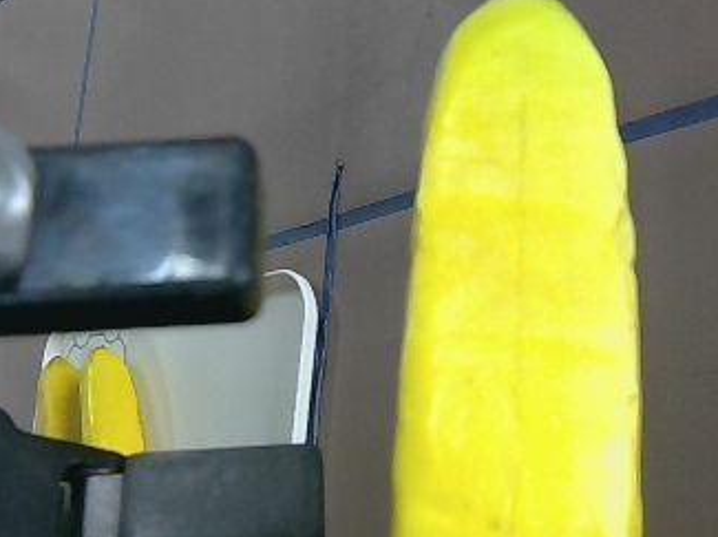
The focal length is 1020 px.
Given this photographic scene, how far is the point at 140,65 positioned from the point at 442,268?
0.81 metres

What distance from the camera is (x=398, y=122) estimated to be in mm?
598

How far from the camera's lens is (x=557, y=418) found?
0.391 feet

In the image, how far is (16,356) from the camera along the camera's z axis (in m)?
0.97

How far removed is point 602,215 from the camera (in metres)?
0.13

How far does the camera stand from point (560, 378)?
121 mm

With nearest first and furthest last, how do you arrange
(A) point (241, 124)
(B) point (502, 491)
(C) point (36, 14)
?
(B) point (502, 491), (A) point (241, 124), (C) point (36, 14)

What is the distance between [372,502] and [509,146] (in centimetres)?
43.1

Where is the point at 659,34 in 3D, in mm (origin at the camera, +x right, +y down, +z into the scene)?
(135, -105, 463)

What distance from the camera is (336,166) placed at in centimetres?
63.6

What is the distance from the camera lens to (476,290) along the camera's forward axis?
0.417 ft

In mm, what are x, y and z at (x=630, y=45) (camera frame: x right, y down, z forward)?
(126, -103, 475)

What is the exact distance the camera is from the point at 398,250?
1.871ft

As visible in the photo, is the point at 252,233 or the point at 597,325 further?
the point at 252,233

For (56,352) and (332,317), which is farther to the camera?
(56,352)

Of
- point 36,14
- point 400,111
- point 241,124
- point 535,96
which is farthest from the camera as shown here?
point 36,14

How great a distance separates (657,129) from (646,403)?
12.2 centimetres

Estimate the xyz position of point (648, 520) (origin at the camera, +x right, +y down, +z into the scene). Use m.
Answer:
(0.119, 0.103, 0.408)

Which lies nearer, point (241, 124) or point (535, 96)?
point (535, 96)

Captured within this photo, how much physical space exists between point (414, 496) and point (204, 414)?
58.5cm

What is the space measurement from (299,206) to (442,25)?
14.9cm

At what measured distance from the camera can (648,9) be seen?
18.57 inches

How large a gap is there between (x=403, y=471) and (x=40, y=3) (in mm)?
1112
